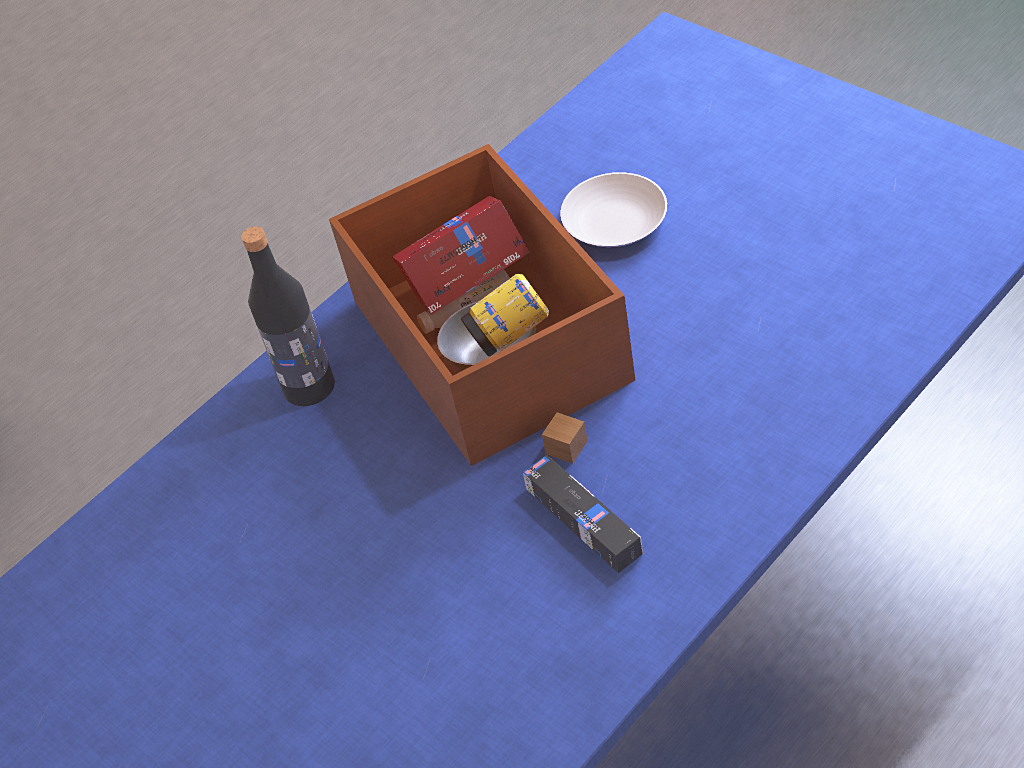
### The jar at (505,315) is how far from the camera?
About 2.07 meters

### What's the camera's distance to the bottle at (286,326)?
About 2.10 meters

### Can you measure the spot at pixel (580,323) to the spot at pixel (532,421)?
About 0.16 meters

